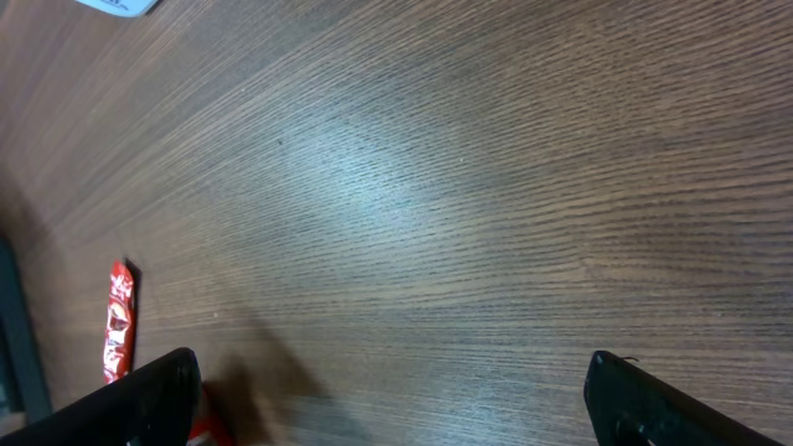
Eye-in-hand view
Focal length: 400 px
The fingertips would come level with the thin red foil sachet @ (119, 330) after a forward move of 23.7 cm.
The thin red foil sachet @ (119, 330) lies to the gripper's left.
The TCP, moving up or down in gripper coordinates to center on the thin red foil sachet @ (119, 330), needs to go 18.7 cm down.
